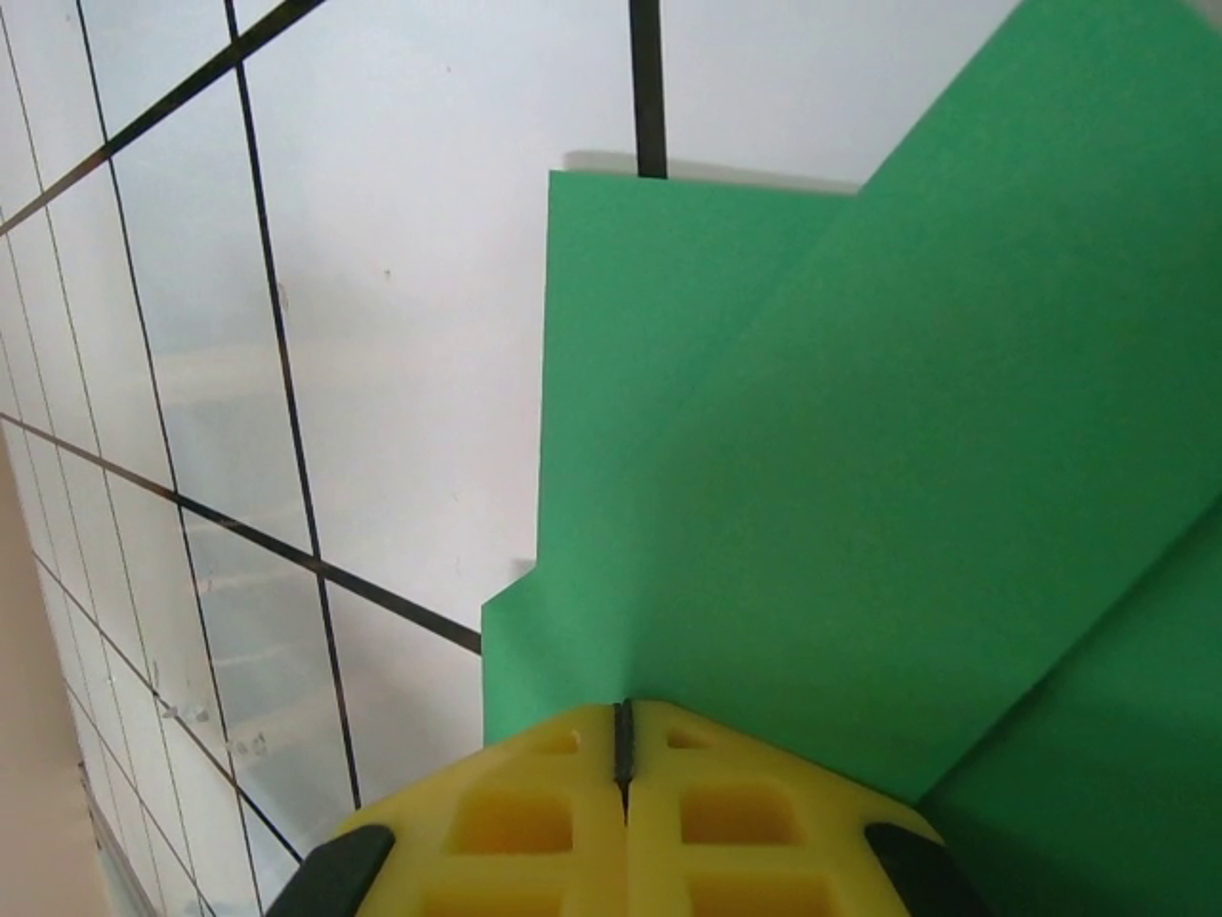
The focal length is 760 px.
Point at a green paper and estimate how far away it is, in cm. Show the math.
Location: (957, 430)
Edges: (777, 290), (1062, 654)
Apparent size = √((1062 - 777)² + (654 - 290)²) = 462 px
True size ≈ 3.6 cm
Distance = focal length · true size / apparent size = 760 · 3.6 / 462 = 5.9 cm
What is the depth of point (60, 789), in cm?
59.9
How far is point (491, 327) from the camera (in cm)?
10.0
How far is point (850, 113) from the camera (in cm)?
6.1
